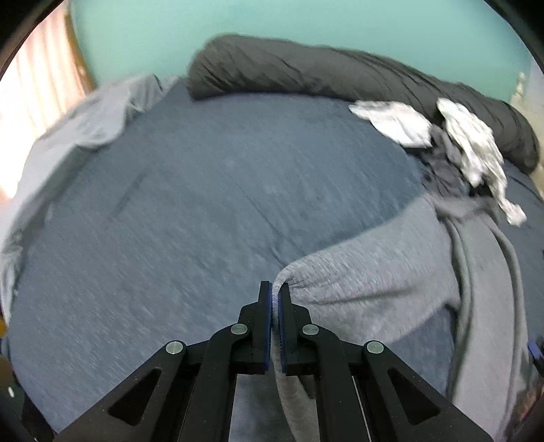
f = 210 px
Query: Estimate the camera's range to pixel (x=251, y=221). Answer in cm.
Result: approximately 33.2 cm
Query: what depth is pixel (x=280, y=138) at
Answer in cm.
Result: approximately 46.9 cm
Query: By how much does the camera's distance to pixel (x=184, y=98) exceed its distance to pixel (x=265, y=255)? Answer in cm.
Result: approximately 39.2 cm
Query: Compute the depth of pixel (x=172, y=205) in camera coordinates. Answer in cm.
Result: approximately 35.9 cm
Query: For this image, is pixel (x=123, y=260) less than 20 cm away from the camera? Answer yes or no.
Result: no
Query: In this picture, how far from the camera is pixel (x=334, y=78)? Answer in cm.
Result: approximately 54.4 cm
